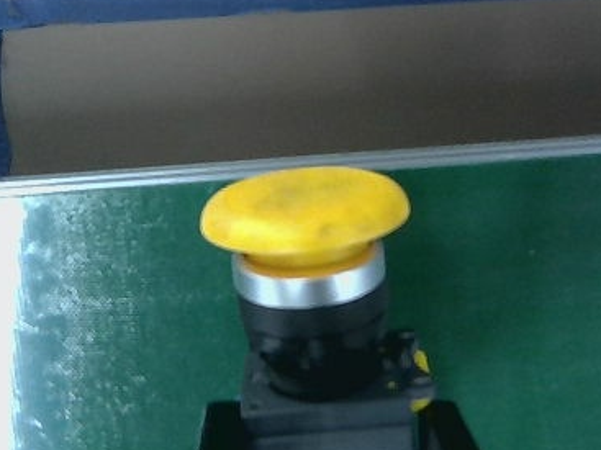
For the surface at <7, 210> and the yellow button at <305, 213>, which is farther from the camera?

surface at <7, 210>

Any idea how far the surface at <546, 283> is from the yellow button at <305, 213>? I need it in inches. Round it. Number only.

3

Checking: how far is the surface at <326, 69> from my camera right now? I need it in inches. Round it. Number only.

9

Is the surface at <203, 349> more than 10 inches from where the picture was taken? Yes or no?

no

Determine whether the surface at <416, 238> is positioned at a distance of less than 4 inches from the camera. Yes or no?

no

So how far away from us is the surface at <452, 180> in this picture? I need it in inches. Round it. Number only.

7

